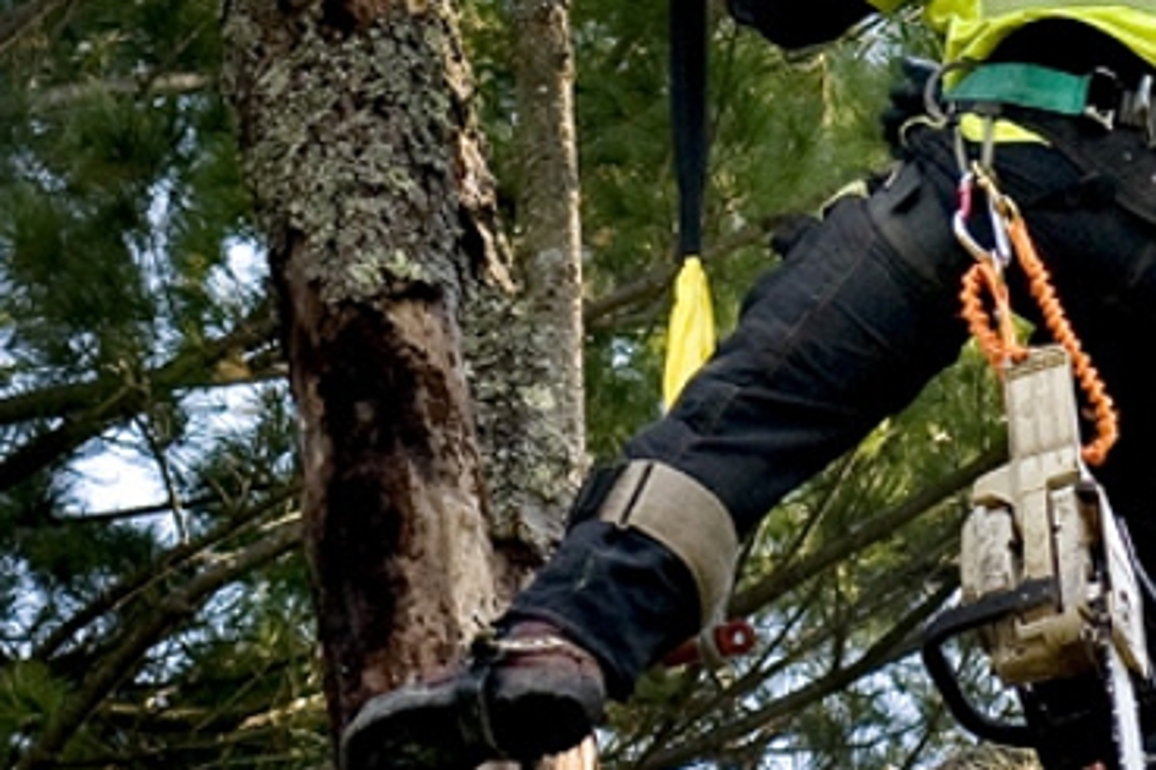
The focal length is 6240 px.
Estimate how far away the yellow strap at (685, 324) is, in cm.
715.0
